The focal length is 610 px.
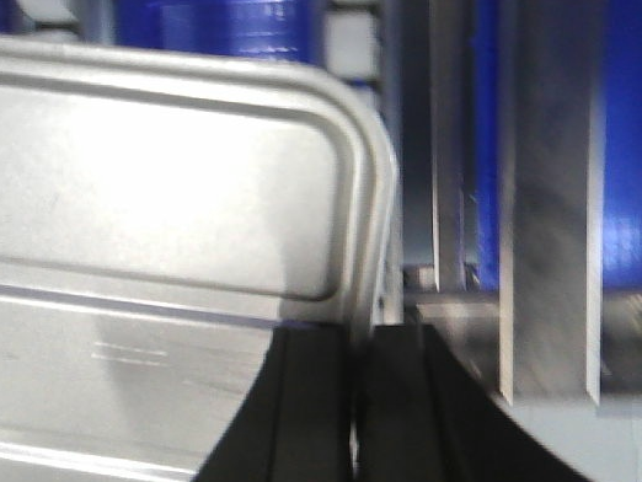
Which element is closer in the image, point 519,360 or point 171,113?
point 171,113

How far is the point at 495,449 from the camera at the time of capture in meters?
0.073

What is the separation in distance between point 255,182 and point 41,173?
0.046m

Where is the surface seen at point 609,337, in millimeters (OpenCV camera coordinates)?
(131, 44, 276)

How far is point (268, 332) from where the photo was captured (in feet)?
0.412

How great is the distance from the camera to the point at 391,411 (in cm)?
8.8

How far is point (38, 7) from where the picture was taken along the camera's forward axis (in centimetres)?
27.8

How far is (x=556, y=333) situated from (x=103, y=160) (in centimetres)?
20.1

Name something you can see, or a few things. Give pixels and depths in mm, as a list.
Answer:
- silver tray (139, 201): 116 mm

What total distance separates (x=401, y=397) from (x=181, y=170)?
57mm

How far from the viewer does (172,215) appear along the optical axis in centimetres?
11.6

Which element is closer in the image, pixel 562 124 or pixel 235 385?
pixel 235 385

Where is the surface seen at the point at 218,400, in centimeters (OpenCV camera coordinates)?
(-2.3, 3.6, 14.1)

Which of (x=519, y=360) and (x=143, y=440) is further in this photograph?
(x=519, y=360)

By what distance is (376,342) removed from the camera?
104mm

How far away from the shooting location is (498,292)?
0.265m

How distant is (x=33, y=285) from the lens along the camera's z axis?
4.98 inches

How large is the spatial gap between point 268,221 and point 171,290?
2.3 centimetres
